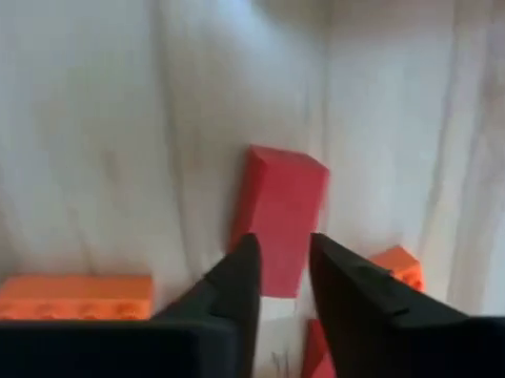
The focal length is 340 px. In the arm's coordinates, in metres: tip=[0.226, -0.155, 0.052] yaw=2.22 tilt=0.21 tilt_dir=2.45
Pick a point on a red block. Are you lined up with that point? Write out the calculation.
Red block: at (285, 179)
Where the gripper would land: (267, 216)
Error right in the picture ≈ 0.008 m
Error up in the picture ≈ 0.015 m
Picture right, in the arm's axes = (cos(yaw), sin(yaw)) = (cos(2.22), sin(2.22)) = (-0.605, 0.797)
Picture up, in the arm's axes = (-sin(yaw), cos(yaw)) = (-0.797, -0.605)
Move = error right · picture right + error up · picture up = 0.008 · (-0.605, 0.797) + 0.015 · (-0.797, -0.605) = (-0.017, -0.003) m
New position = tip + move = (0.226, -0.155) + (-0.017, -0.003) = (0.209, -0.158) m
Length of the move = √((-0.017)² + (-0.003)²) = 0.017 m
Lined up (within 0.02 m)? 0.017 < 0.02, so yes
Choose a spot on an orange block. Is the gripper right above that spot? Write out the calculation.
Orange block: at (33, 297)
Where the gripper would land: (267, 216)
Error right in the picture ≈ -0.095 m
Error up in the picture ≈ -0.033 m
Picture right, in the arm's axes = (cos(yaw), sin(yaw)) = (cos(2.22), sin(2.22)) = (-0.605, 0.797)
Picture up, in the arm's axes = (-sin(yaw), cos(yaw)) = (-0.797, -0.605)
Move = error right · picture right + error up · picture up = -0.095 · (-0.605, 0.797) + (-0.033) · (-0.797, -0.605) = (0.084, -0.056) m
New position = tip + move = (0.226, -0.155) + (0.084, -0.056) = (0.310, -0.211) m
Length of the move = √(0.084² + (-0.056)²) = 0.101 m
Lined up (within 0.02 m)? 0.101 ≥ 0.02, so no
